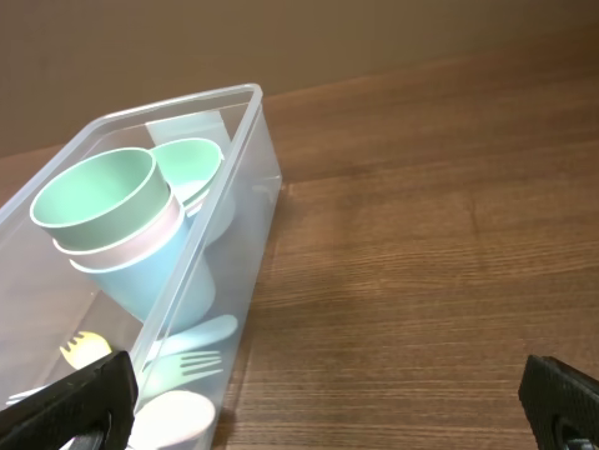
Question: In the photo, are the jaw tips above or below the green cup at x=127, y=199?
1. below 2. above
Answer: 1

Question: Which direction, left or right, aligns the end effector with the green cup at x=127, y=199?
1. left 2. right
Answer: 1

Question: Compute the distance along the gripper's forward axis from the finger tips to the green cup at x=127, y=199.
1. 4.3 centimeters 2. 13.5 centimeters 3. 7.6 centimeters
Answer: 2

